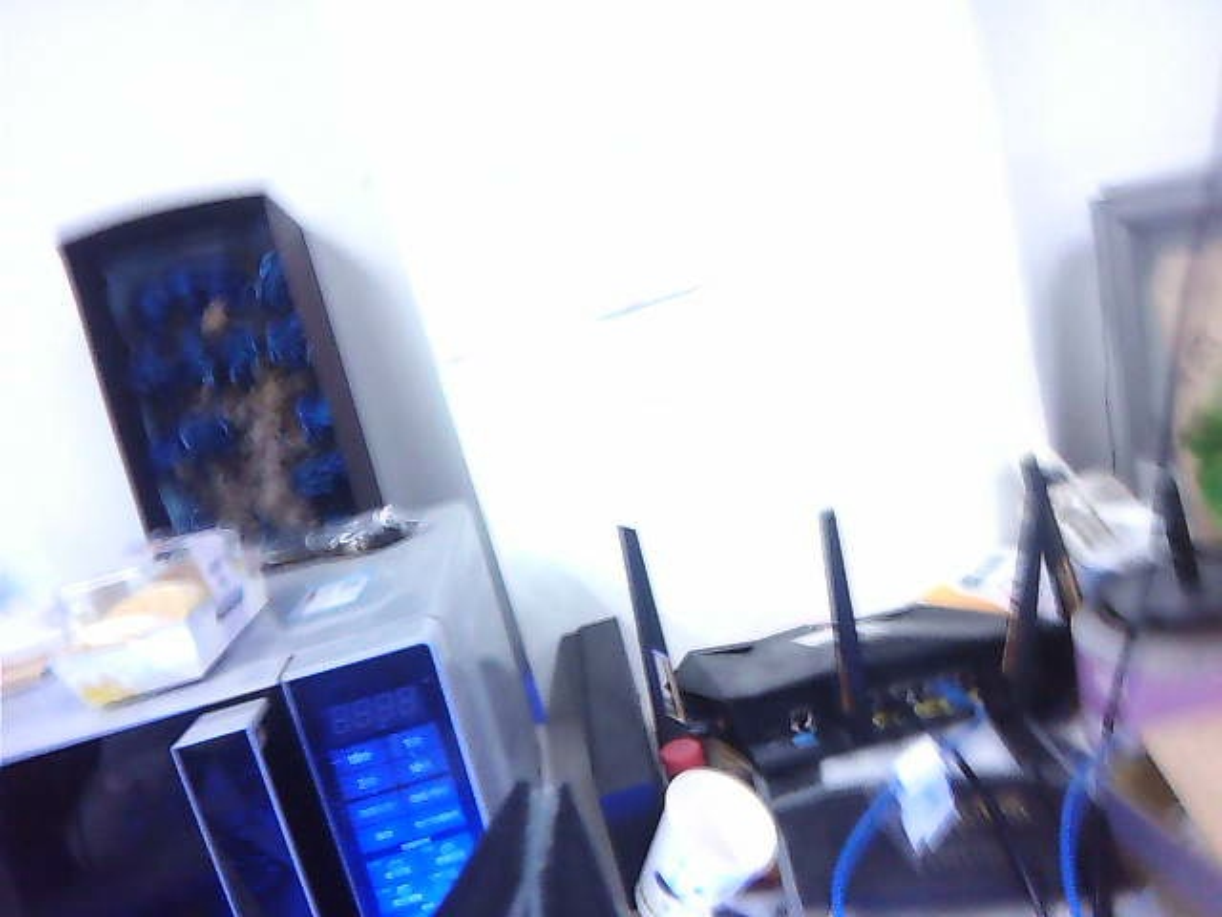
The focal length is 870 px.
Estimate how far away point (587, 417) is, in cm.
86.5
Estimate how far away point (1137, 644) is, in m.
0.612
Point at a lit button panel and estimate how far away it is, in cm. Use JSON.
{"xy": [392, 793], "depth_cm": 45.7}
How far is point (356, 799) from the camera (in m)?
0.454
